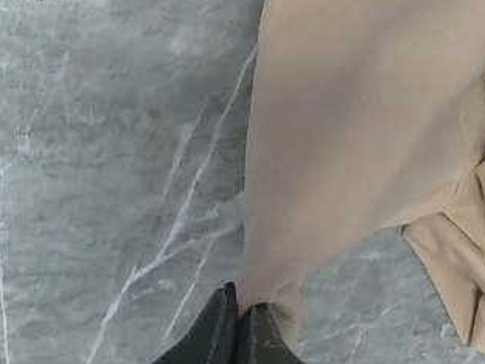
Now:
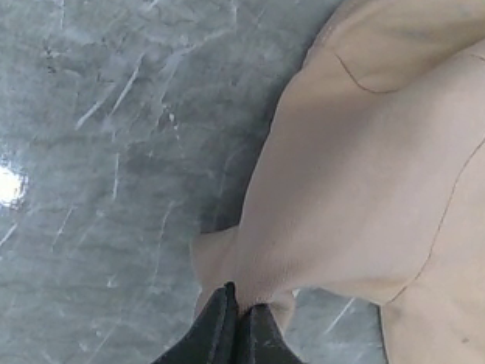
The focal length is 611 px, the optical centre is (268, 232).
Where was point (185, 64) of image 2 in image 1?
out of view
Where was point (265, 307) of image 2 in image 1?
on the gripper
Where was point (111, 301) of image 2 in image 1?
out of view
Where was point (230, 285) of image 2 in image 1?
on the gripper
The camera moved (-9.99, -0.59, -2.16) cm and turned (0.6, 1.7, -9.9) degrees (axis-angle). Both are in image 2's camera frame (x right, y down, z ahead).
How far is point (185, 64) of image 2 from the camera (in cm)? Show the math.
Match in image 1: out of view, so can't triangulate
Depth: about 25.4 cm
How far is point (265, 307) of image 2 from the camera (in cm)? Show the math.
Match in image 1: it moves with the camera, so can't triangulate
Depth: about 13.0 cm
